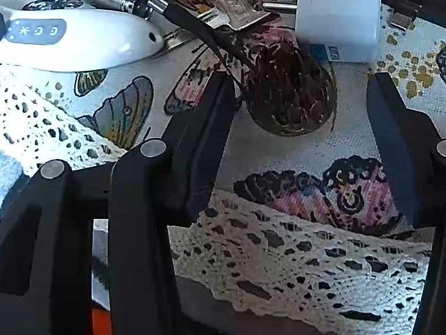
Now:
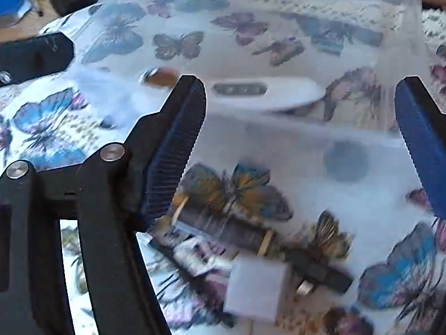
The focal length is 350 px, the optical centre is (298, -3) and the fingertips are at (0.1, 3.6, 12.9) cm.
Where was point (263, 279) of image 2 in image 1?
out of view
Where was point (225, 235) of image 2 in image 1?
out of view
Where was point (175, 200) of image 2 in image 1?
out of view
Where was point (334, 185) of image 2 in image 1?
out of view
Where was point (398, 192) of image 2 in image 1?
out of view
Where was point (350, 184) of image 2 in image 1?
out of view
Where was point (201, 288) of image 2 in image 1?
[252, 45]
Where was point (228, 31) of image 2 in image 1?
out of view
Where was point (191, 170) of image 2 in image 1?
out of view
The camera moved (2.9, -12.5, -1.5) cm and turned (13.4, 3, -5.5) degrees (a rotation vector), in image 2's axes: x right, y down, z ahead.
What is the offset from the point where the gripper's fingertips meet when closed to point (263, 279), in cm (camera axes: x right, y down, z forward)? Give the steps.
Match in image 1: out of view, so can't triangulate
Depth ≈ 13.5 cm
Right of the camera ≈ -1.8 cm
Down from the camera ≈ 14.4 cm
From the fingertips = (right, down, depth) - fingertips = (-1.8, 14.4, 13.5) - (0.1, 3.6, 12.9) = (-1.9, 10.8, 0.6) cm
Between the fingers? no
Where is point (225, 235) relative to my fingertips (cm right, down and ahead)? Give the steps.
Match in image 1: out of view, so can't triangulate
Depth ≈ 17.5 cm
Right of the camera ≈ -4.5 cm
Down from the camera ≈ 14.5 cm
From the fingertips = (right, down, depth) - fingertips = (-4.5, 14.5, 17.5) - (0.1, 3.6, 12.9) = (-4.6, 10.9, 4.6) cm
Between the fingers? no
